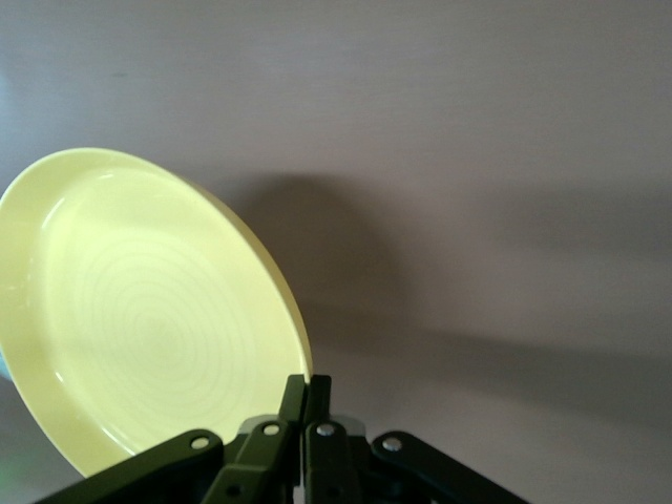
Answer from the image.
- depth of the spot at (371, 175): 219 millimeters.
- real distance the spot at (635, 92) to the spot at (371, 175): 120 millimeters.
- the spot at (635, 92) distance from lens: 165 millimeters.
